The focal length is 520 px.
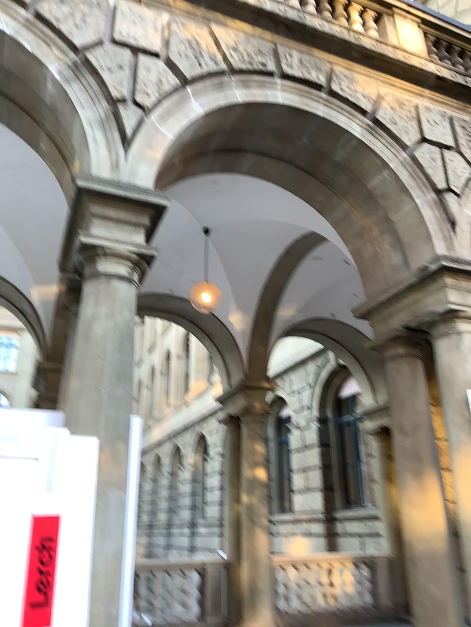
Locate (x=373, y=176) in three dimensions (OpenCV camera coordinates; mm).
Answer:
(1289, -1218, 4867)

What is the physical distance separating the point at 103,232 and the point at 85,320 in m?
0.58

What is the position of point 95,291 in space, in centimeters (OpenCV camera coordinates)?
(-88, -10, 331)

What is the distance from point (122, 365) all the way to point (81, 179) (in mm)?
1358

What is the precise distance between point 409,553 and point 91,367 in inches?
125

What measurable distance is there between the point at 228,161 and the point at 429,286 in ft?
7.04

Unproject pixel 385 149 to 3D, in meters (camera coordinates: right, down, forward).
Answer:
(1.39, -1.46, 4.82)

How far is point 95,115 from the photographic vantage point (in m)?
3.77

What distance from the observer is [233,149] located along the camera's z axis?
4762 mm

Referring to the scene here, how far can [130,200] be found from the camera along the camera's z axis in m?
3.48

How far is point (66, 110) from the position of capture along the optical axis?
3.88 metres

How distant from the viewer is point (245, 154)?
4.82 meters

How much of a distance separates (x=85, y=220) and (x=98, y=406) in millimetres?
1241

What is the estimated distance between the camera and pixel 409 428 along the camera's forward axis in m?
4.73

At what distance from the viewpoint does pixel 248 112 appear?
4539 mm

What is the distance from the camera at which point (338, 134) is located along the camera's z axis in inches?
188

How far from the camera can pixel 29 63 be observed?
3799mm

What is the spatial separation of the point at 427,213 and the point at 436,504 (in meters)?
2.56
